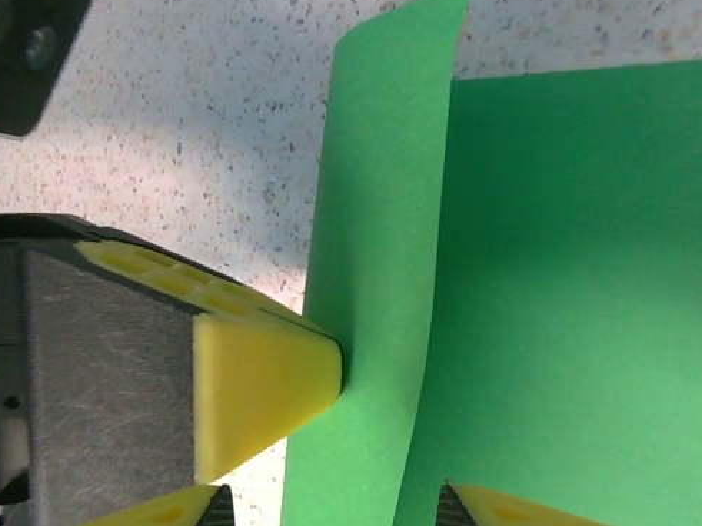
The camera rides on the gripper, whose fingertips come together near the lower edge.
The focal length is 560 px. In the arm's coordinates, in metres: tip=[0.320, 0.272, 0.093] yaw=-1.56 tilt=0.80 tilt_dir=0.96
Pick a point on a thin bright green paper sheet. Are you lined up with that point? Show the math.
Thin bright green paper sheet: at (608, 227)
Going straight down, the gripper lands at: (527, 418)
Error right in the image ≈ 0.021 m
Error up in the image ≈ 0.053 m
Image right, in the arm's axes = (cos(yaw), sin(yaw)) = (cos(-1.56), sin(-1.56)) = (0.011, -1.000)
Image up, in the arm's axes = (-sin(yaw), cos(yaw)) = (1.000, 0.011)
Move = error right · image right + error up · image up = 0.021 · (0.011, -1.000) + 0.053 · (1.000, 0.011) = (0.053, -0.020) m
Target = tip + move = (0.320, 0.272) + (0.053, -0.020) = (0.373, 0.252) m
Length of the move = √(0.053² + (-0.020)²) = 0.057 m
Lined up (within 0.02 m)? 0.057 ≥ 0.02, so no
